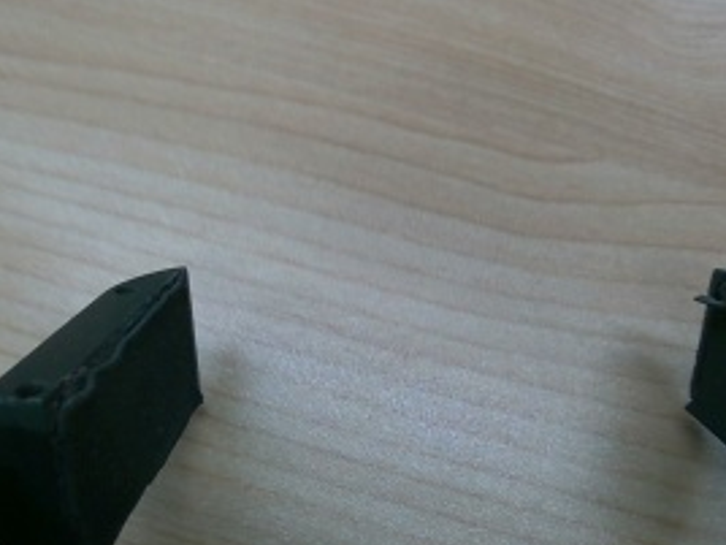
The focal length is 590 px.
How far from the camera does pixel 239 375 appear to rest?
0.105 metres

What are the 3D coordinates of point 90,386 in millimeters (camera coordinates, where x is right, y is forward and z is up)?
(-29, 65, -12)

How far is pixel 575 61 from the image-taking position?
0.432 feet

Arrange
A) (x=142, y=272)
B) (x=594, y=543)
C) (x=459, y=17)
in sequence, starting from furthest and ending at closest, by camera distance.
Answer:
1. (x=459, y=17)
2. (x=142, y=272)
3. (x=594, y=543)

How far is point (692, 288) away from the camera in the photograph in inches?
4.25

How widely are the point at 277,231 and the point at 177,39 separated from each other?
0.058 metres

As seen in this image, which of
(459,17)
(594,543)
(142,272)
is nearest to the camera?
(594,543)

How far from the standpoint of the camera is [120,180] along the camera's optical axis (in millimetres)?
123

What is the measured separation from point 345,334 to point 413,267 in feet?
0.060

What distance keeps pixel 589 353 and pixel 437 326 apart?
0.090ft

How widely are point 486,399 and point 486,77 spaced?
73 millimetres

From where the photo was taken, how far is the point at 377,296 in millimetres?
110

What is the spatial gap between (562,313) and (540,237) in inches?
0.63

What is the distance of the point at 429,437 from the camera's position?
0.099 m

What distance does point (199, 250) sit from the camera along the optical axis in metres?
0.116

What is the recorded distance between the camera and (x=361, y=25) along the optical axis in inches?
5.44

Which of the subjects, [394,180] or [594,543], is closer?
[594,543]

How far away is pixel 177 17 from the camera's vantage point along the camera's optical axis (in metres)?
0.141

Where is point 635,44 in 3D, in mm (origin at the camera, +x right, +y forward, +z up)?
(64, 133, 53)

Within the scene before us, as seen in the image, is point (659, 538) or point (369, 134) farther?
point (369, 134)

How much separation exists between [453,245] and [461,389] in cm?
2.8

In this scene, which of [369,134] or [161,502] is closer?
[161,502]

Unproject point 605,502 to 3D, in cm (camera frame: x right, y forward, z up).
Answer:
(3.9, 9.4, -3.7)
